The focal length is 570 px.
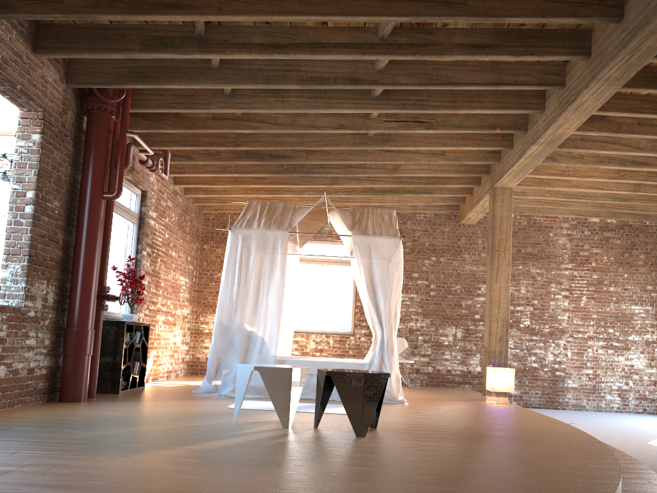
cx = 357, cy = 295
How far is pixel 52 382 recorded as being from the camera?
5.59 metres

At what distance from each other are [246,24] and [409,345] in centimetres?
690

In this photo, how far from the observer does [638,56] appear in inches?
179

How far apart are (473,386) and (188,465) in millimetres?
8247

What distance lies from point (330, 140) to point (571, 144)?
315 cm

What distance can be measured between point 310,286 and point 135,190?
403cm

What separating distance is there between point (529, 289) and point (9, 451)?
30.7 ft

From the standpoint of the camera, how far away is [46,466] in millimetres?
2880

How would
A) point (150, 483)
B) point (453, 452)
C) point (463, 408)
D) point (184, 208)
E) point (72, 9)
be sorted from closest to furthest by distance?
point (150, 483), point (453, 452), point (72, 9), point (463, 408), point (184, 208)

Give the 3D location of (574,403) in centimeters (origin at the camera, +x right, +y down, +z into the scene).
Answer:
(412, 203, 1067)

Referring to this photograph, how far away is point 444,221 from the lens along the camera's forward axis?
10928 mm

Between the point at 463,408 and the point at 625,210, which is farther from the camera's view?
the point at 625,210

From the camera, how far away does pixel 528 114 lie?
268 inches

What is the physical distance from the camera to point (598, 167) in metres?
8.04

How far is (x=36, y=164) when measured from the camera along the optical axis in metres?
5.14

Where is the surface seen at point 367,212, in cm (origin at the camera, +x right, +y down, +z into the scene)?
(16, -119, 809)

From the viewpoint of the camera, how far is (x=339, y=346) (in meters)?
10.7

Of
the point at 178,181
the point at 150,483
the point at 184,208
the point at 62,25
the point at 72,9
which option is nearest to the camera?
the point at 150,483

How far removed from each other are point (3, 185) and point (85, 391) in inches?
513

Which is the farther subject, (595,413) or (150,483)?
(595,413)

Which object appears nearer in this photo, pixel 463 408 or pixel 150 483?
pixel 150 483

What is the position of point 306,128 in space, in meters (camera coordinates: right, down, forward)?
(-0.61, -1.99, 6.75)

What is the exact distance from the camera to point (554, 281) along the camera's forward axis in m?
10.9
